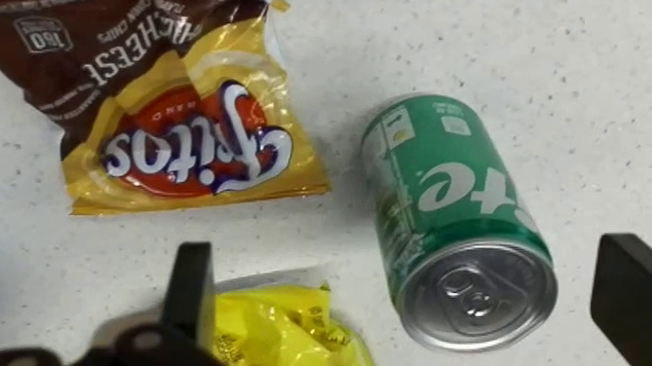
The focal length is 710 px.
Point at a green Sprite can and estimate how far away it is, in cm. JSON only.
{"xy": [470, 270], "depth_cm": 23.5}
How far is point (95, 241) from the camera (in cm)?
35.5
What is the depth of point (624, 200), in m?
0.35
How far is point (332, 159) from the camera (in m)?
0.33
